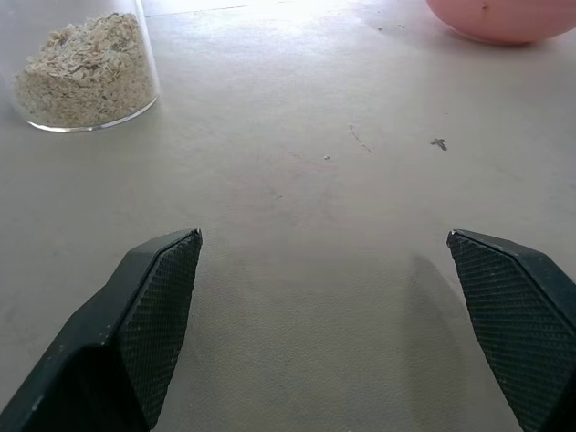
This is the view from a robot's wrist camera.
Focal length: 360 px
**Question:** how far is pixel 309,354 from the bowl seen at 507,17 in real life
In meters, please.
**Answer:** 0.23

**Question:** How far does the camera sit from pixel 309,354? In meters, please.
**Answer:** 0.09

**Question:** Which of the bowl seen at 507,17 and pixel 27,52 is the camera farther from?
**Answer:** bowl seen at 507,17

